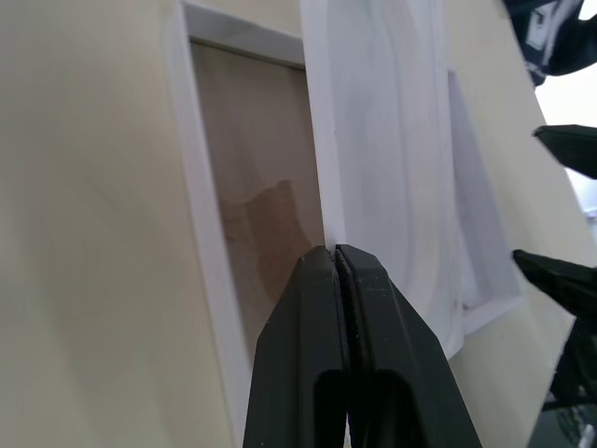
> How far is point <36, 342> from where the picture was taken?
10.6cm.
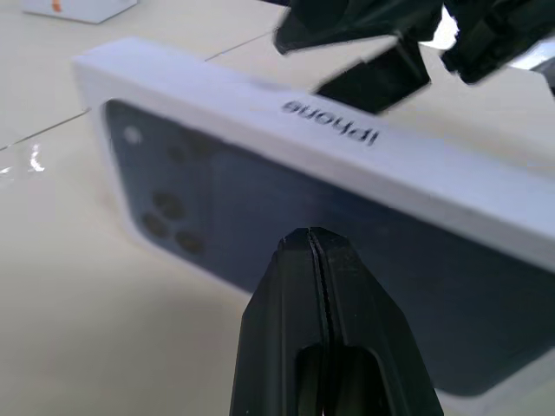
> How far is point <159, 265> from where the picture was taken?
16.2cm.
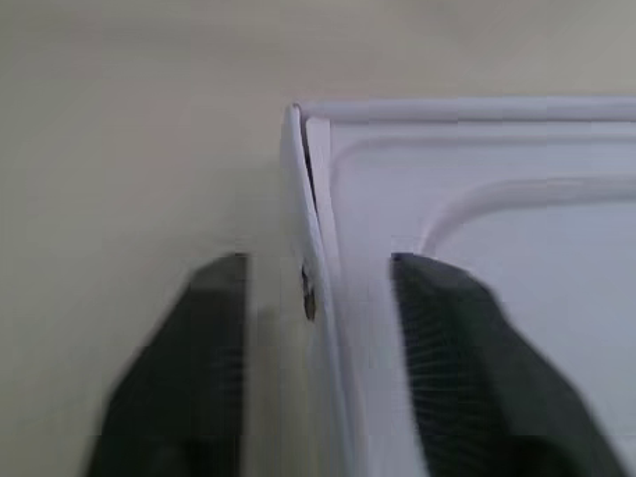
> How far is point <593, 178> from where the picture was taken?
13.0cm.
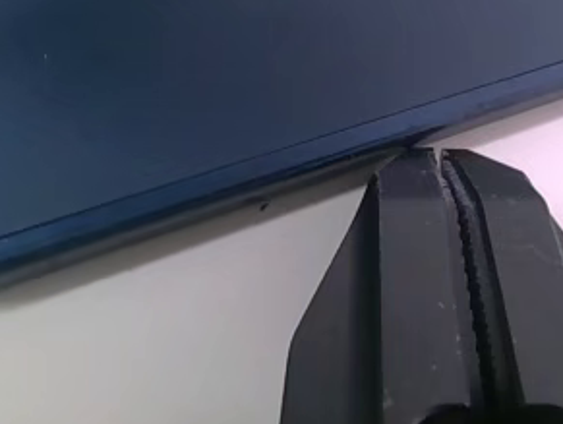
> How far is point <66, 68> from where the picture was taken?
8.7cm.
